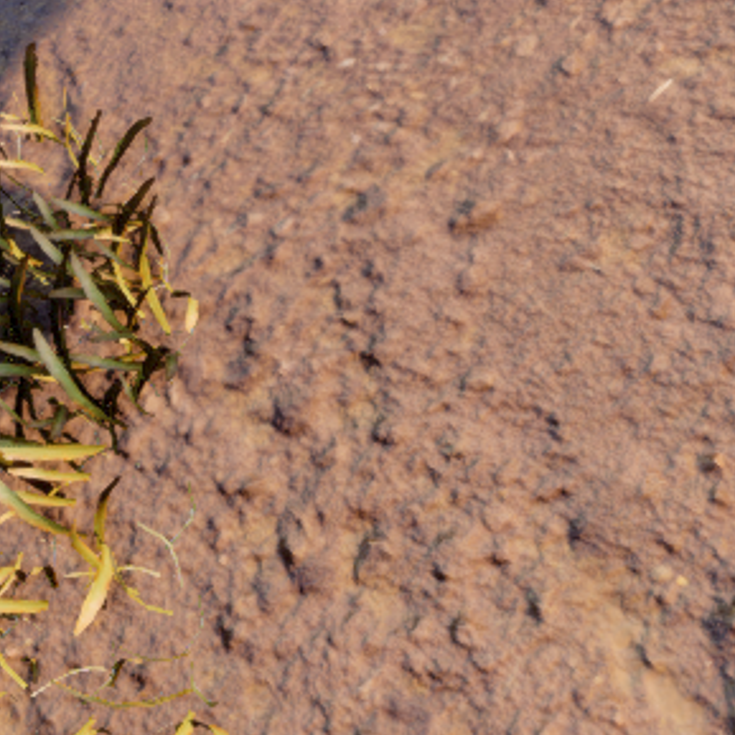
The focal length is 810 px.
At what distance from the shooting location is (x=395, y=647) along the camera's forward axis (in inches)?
140

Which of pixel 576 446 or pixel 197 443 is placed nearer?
pixel 576 446

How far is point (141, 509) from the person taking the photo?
4.33m

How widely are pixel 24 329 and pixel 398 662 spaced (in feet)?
9.97

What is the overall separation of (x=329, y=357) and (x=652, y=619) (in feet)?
6.88

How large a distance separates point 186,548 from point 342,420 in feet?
3.31

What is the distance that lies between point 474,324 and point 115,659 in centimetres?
243

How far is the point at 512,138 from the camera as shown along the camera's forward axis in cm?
481

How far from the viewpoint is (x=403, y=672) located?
350 cm

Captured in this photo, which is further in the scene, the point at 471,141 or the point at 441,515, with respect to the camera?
the point at 471,141

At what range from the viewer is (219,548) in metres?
4.08

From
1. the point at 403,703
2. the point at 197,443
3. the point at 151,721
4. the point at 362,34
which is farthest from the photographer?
the point at 362,34

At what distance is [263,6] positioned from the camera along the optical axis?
6197mm

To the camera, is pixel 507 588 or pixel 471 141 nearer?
pixel 507 588

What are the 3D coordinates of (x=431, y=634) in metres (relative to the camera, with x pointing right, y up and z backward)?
(0.28, -1.17, -3.54)

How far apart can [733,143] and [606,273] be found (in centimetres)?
103

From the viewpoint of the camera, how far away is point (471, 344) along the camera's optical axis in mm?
4206

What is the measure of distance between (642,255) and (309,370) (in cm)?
185

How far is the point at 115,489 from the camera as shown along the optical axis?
445 centimetres

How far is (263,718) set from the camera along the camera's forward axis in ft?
11.8

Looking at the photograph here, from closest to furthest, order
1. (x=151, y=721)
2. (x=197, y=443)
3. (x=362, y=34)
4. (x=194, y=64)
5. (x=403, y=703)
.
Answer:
1. (x=403, y=703)
2. (x=151, y=721)
3. (x=197, y=443)
4. (x=362, y=34)
5. (x=194, y=64)

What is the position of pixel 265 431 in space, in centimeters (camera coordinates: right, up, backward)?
(-53, -34, -434)

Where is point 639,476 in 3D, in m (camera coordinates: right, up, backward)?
(1.23, -0.49, -3.60)
